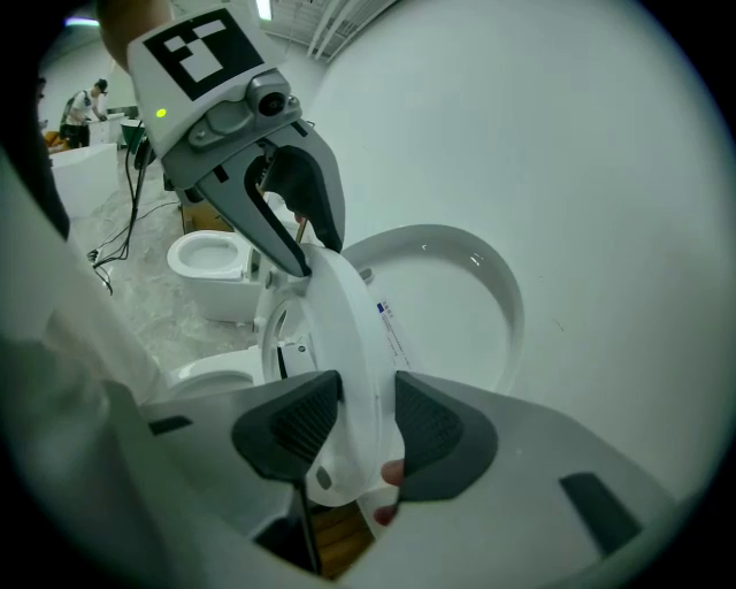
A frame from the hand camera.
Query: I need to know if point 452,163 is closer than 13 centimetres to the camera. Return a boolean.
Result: False
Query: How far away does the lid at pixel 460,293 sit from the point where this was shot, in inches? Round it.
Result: 9 inches
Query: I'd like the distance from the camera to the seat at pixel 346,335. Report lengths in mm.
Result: 110 millimetres
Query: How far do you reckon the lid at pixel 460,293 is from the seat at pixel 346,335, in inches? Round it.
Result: 7 inches
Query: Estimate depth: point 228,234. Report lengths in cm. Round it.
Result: 80 centimetres
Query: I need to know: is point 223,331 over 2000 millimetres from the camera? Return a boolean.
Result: False
